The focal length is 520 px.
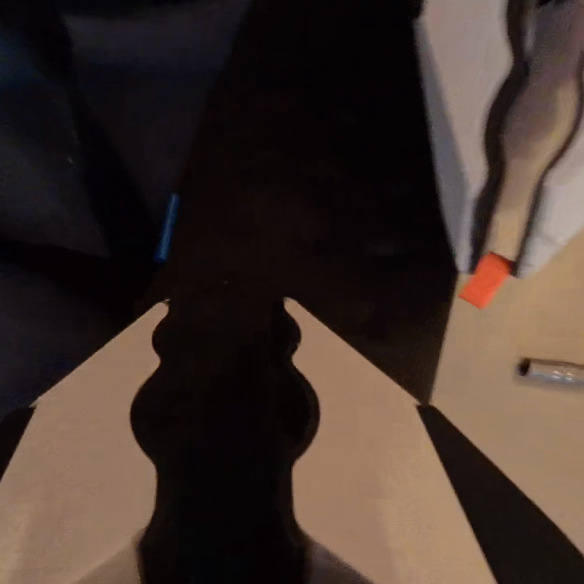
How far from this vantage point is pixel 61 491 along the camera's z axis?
6.9 centimetres

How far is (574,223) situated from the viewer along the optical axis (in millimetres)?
137

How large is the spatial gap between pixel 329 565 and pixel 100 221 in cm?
12.0

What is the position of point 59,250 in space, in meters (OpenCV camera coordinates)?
(-0.065, -0.011, 0.139)

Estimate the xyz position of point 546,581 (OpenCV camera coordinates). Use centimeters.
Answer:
(3.2, 3.7, 6.6)

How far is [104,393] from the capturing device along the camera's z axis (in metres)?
0.091

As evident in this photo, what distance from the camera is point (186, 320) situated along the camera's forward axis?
0.165 m

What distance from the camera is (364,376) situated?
4.05 inches

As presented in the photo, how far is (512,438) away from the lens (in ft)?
0.598

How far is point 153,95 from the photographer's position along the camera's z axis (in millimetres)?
162

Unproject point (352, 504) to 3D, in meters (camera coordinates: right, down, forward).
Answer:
(0.008, 0.031, 0.074)

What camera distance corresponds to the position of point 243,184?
18.1 centimetres

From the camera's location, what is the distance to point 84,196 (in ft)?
0.467
